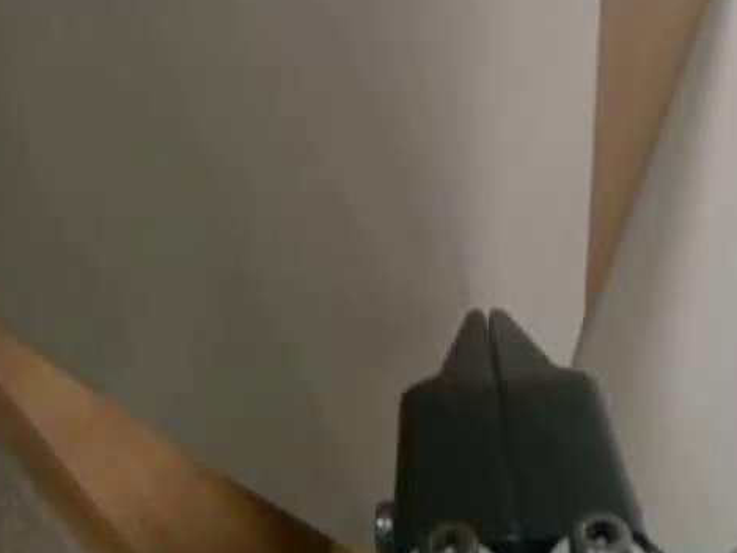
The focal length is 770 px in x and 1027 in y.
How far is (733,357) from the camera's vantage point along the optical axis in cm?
55.8

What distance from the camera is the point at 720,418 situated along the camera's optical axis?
57.6 centimetres

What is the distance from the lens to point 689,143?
54.2 centimetres

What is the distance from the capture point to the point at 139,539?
0.53 m

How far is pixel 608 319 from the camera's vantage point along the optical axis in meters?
0.62

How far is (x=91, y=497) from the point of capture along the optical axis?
0.54m

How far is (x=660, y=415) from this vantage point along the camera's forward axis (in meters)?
0.61

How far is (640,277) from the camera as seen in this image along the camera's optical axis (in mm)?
590

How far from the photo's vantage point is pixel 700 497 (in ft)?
1.98

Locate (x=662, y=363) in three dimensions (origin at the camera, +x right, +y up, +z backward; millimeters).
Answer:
(237, -52, -596)
